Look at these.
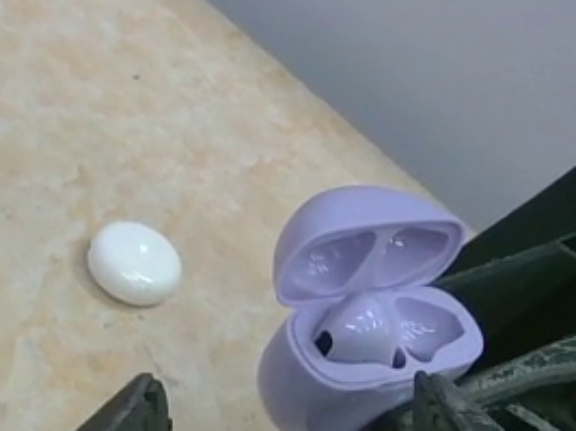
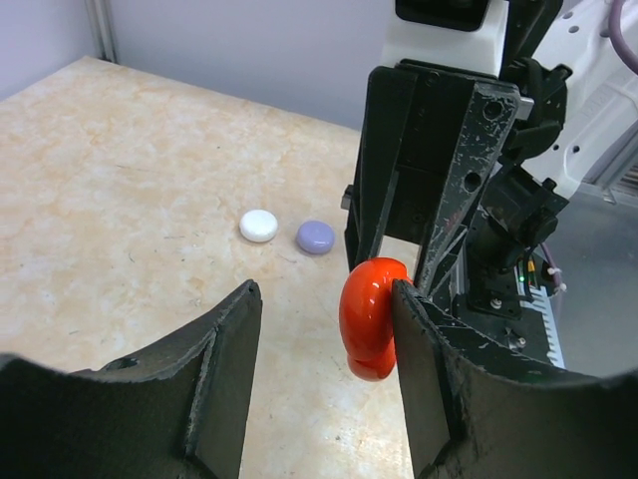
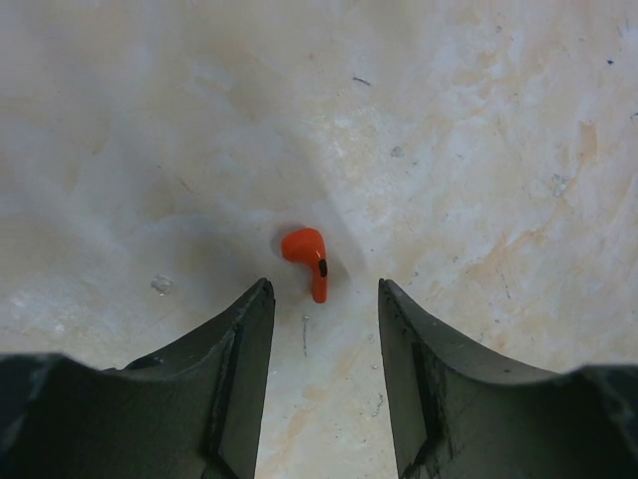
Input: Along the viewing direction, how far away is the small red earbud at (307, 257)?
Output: 14.9 cm
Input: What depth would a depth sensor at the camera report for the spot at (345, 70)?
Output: 14.3 cm
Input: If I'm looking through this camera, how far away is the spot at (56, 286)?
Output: 12.8 cm
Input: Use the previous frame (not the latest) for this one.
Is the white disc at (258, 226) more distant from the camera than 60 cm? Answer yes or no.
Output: no
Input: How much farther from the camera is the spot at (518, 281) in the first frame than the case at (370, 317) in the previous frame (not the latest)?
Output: 6.0 cm
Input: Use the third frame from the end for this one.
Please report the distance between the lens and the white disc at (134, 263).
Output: 42.4 cm
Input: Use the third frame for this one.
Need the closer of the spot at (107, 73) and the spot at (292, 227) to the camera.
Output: the spot at (107, 73)
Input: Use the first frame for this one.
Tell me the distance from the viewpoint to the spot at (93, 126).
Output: 52.2 cm
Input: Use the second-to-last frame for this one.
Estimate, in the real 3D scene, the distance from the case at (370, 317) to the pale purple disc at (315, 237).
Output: 35.6 cm
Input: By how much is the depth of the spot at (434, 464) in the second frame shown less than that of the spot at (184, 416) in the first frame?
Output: 30.4 cm
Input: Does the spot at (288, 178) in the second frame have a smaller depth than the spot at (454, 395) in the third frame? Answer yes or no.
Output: no
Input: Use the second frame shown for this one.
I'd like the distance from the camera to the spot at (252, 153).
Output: 63.0 cm
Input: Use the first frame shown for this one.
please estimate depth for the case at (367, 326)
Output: 15.5 cm
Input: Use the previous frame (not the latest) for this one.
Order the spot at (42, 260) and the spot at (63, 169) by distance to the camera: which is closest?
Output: the spot at (42, 260)
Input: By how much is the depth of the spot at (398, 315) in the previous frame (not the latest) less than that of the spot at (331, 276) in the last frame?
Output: 3.1 cm
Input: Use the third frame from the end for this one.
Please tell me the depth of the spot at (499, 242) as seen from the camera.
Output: 20.1 cm
